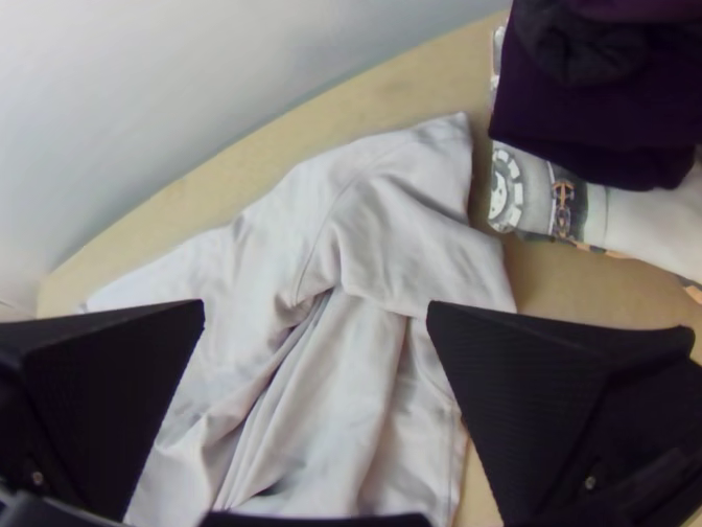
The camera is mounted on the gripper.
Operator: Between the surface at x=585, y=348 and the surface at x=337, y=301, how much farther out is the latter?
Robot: 8.3 inches.
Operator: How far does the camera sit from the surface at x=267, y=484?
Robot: 9.5 inches.
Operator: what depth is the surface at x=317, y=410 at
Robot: 10.0 inches.
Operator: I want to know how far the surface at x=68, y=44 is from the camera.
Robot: 9.4 inches.
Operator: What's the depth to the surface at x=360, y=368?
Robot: 9.3 inches.
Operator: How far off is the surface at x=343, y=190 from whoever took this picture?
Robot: 10.3 inches.
